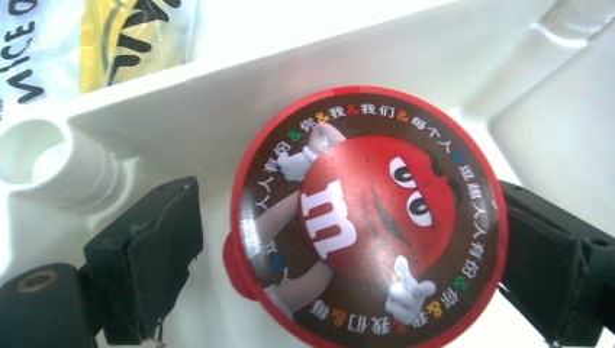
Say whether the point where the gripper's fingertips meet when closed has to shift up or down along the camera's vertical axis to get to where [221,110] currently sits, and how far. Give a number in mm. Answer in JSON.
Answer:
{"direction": "up", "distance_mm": 24}

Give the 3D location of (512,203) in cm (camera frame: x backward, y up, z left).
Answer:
(-7.4, -0.7, -4.9)

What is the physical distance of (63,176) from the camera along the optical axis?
0.224 feet

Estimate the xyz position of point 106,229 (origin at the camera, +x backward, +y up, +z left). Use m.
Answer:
(-0.064, -0.011, 0.041)

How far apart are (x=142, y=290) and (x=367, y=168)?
0.177ft

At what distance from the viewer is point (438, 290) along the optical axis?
66mm

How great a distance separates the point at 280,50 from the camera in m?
0.078

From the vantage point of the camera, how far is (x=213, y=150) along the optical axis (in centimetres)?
10.6

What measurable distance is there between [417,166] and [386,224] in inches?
0.63

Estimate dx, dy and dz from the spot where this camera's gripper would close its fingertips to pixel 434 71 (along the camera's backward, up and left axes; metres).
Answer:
(-0.006, 0.045, -0.039)

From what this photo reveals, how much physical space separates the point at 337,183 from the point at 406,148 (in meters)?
0.019

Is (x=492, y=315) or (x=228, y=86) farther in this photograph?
(x=492, y=315)

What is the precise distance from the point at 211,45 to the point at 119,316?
14.9cm

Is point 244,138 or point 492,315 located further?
point 492,315

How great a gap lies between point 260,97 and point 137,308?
0.060m

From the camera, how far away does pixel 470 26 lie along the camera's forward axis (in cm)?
10.1

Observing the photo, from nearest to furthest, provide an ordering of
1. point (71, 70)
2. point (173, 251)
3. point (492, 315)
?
point (173, 251), point (492, 315), point (71, 70)

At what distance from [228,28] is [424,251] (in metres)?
0.163

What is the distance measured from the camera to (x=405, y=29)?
89 mm

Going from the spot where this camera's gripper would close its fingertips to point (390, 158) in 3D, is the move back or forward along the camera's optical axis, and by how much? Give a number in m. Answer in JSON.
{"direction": "back", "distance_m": 0.038}

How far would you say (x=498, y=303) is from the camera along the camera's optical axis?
0.450ft

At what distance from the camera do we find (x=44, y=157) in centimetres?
6.9

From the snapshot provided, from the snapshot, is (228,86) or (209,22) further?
(209,22)

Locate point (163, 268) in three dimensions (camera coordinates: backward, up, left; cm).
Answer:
(-7.1, -2.2, 3.2)

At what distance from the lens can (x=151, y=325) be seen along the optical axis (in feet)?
0.216

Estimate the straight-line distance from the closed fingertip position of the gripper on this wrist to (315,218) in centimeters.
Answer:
4.4

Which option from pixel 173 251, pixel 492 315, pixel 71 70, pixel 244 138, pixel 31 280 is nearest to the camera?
pixel 31 280
